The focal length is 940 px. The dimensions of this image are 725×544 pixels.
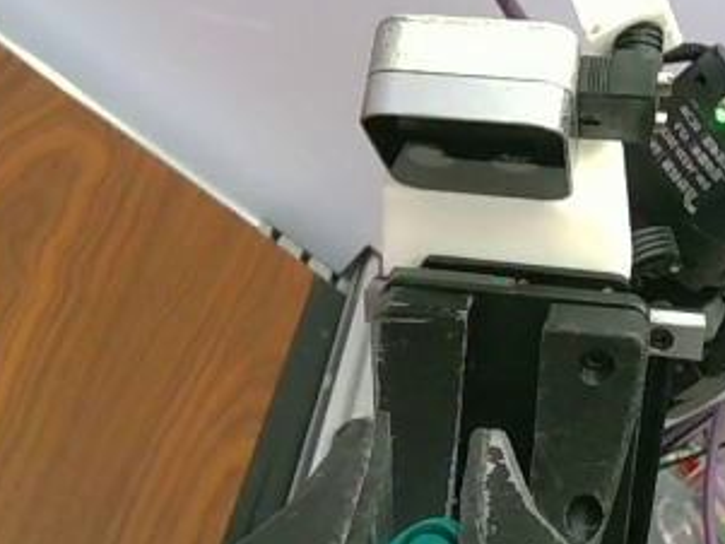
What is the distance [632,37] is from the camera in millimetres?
193

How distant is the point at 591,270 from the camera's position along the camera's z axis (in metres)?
0.21

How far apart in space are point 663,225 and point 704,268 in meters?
0.02

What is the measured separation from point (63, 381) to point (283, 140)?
291 millimetres

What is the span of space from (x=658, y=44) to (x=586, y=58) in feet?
0.07

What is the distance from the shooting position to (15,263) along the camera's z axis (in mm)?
557

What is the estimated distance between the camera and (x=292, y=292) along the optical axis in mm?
702

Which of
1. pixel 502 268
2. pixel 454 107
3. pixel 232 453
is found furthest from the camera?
pixel 232 453

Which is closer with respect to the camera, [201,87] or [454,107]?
[454,107]

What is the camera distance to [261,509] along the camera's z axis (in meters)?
0.55

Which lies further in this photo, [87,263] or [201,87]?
[201,87]

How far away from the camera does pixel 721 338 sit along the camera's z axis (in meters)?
0.34

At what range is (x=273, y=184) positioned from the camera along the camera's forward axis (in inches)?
30.28

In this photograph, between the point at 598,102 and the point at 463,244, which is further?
the point at 463,244

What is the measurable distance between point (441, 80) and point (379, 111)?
0.53 inches

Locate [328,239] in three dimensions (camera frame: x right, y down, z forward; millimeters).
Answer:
(-26, -27, 790)

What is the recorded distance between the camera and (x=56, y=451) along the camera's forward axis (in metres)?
0.49

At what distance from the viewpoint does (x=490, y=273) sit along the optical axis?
21.7 centimetres

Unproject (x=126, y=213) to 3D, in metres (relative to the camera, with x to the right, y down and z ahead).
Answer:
(-0.153, -0.039, 0.643)

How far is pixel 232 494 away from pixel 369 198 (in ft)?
0.97

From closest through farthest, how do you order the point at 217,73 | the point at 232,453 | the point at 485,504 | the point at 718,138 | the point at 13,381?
the point at 485,504 → the point at 718,138 → the point at 13,381 → the point at 232,453 → the point at 217,73

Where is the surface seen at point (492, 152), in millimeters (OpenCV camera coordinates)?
(28, -25, 196)

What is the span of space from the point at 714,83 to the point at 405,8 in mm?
435
